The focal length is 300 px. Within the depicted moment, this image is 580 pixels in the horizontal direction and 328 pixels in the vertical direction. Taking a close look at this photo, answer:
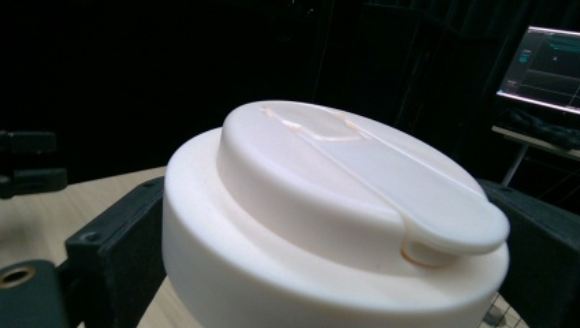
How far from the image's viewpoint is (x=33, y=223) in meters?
0.380

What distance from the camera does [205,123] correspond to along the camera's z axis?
132.1cm

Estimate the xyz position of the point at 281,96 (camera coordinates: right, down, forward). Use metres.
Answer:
(-0.041, -0.365, 1.575)

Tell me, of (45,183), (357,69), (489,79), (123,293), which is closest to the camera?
(123,293)

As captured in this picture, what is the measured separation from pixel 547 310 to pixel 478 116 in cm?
165.8

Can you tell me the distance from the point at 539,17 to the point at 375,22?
0.783 metres

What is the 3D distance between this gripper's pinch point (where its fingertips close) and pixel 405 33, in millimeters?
1554

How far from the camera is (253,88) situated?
1.443m

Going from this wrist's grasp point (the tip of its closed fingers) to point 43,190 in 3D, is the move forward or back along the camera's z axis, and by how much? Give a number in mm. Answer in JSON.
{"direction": "forward", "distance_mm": 181}

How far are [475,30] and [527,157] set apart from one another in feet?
2.525

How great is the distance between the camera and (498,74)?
1.427 meters

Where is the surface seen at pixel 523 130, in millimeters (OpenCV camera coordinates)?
(983, -145, 1234)

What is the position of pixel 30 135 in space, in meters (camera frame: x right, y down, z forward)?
(-0.309, -0.035, 0.353)

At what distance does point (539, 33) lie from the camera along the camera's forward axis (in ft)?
4.696

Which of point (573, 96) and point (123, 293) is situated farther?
point (573, 96)

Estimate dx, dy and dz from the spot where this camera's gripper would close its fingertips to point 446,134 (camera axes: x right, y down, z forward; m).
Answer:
(0.813, -0.167, 1.426)

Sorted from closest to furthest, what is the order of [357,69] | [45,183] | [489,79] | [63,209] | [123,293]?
[123,293] < [45,183] < [63,209] < [489,79] < [357,69]

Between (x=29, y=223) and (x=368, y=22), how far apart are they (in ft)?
5.098

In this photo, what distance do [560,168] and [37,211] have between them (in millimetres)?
2098

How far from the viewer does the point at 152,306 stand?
30.5 centimetres

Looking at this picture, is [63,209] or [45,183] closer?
[45,183]

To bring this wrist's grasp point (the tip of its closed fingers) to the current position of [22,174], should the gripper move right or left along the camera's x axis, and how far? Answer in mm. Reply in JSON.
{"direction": "left", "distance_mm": 262}

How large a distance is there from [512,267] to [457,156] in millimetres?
1644

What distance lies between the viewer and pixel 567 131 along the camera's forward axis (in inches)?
45.82

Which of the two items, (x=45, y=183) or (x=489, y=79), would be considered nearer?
(x=45, y=183)

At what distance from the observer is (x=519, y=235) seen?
0.233 feet

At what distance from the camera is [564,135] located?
1147 mm
